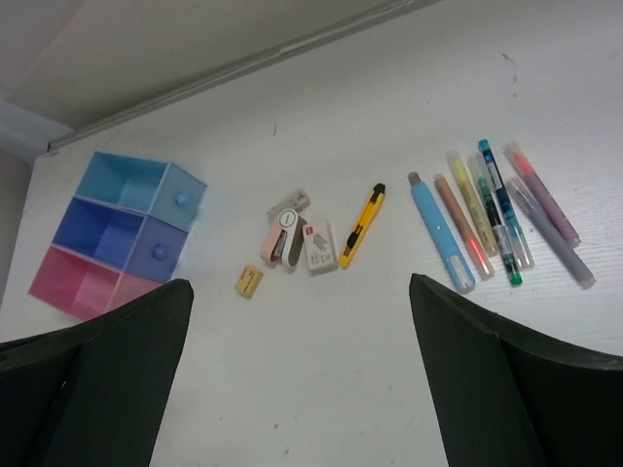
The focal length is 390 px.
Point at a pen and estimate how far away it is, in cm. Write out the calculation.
Location: (440, 234)
Edges: (410, 173), (469, 291)
Size in the image = √((469 - 410)² + (291 - 173)²) = 132 px
Actual size ≈ 14.4 cm
Distance = focal length · actual size / size in the image = 390 · 14.4 / 132 = 42.5 cm
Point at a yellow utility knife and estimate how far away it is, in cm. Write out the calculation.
Location: (360, 227)
Edges: (342, 267), (383, 184)
Size in the image = √((383 - 342)² + (267 - 184)²) = 93 px
Actual size ≈ 10.3 cm
Distance = focal length · actual size / size in the image = 390 · 10.3 / 93 = 43.2 cm
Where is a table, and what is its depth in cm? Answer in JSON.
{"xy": [321, 370], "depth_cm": 40.3}
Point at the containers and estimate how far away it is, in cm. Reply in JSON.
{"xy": [147, 244], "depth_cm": 47.8}
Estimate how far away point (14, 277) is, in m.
0.663
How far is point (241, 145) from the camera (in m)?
0.549
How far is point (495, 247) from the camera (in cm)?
36.9
